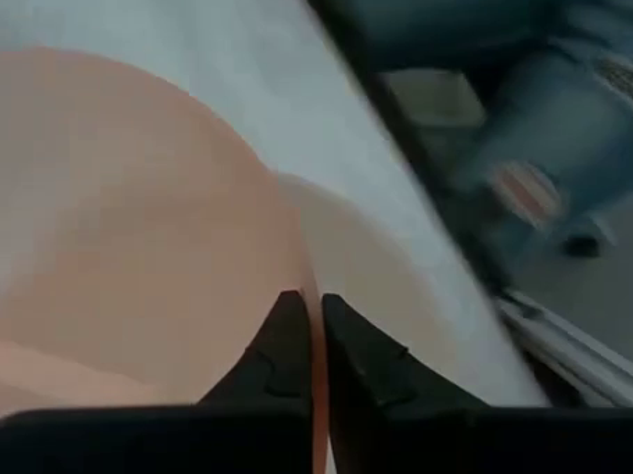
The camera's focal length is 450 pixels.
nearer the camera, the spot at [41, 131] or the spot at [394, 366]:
The spot at [394, 366].
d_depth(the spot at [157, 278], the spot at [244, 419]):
119 millimeters.
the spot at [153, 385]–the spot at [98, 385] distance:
21 millimeters.
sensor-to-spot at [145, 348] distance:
153 millimeters.
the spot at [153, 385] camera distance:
152 millimeters.
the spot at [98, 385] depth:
153 millimeters.
